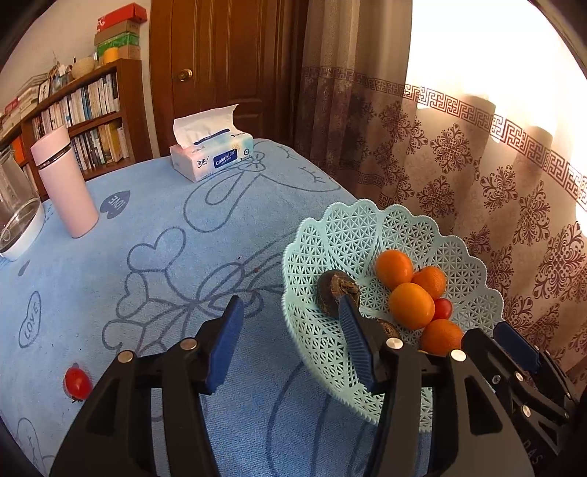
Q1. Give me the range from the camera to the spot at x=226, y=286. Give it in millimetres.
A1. 198

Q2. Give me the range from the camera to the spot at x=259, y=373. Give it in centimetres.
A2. 14

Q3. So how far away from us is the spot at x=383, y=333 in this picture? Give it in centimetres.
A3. 8

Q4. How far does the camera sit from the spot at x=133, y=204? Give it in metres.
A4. 0.28

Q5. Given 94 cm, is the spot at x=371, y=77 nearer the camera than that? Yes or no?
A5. yes

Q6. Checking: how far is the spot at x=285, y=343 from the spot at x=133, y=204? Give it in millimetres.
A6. 292

